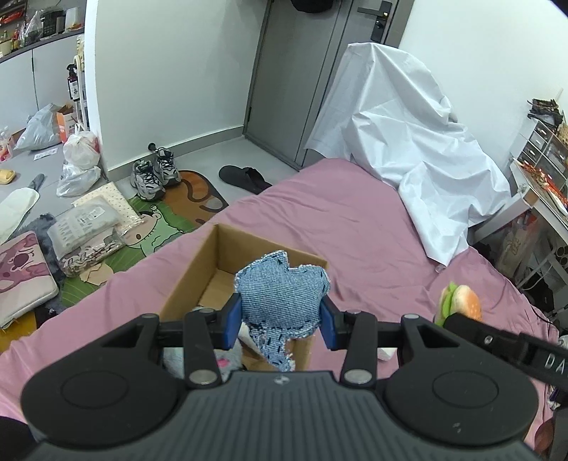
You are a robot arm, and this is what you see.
- direct distance the point at 364,279–the pink bed sheet at 355,227 (inches): 5.0
- distance camera to the blue denim plush toy at 282,294 (inches): 5.3
- the crumpled white sheet at 419,141 distance from lens (inches): 27.7
- distant one of the open cardboard box at 199,273, the pink bed sheet at 355,227: pink bed sheet
- the hamburger at 461,301 distance from lens (inches): 5.7
- nearest pick (the point at 364,279, the point at 311,408): point at 311,408
- camera range gap the point at 291,41 over the point at 394,105 (inches): 16.5
